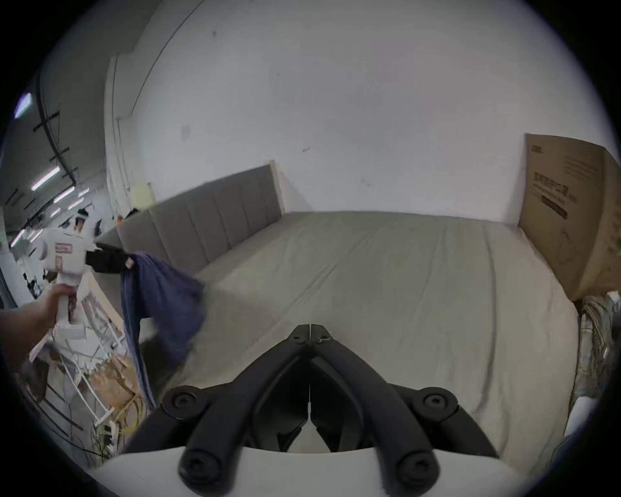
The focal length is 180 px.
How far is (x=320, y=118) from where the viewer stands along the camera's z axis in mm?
849

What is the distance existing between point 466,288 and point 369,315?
286 mm

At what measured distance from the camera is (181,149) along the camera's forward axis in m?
1.59

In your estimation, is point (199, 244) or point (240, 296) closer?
point (240, 296)

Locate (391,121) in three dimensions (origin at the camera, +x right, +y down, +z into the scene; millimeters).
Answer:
(390, -617, 691)

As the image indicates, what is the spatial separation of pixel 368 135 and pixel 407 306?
819 mm

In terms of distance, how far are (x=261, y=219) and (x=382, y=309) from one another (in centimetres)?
87.9

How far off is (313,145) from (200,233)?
771 mm

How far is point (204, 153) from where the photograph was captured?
1.42m

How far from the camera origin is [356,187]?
96.5 cm

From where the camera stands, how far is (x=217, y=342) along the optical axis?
15.08 inches

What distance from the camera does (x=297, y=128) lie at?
0.94 m

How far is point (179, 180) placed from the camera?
74.87 inches

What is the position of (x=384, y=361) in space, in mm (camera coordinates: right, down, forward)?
(138, 211, 286)

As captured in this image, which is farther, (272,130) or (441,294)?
(272,130)

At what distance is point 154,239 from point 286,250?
55.6 centimetres

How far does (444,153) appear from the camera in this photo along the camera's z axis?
64.0 cm

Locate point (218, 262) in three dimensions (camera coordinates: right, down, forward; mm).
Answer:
(-424, 64, 777)

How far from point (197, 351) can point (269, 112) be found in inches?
50.50

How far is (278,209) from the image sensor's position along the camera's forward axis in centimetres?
120.3

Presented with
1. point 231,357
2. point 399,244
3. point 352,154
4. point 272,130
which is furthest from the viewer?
point 272,130

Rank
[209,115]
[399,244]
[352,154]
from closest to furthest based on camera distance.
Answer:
[399,244] → [352,154] → [209,115]

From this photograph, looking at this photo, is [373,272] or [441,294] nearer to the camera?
[441,294]
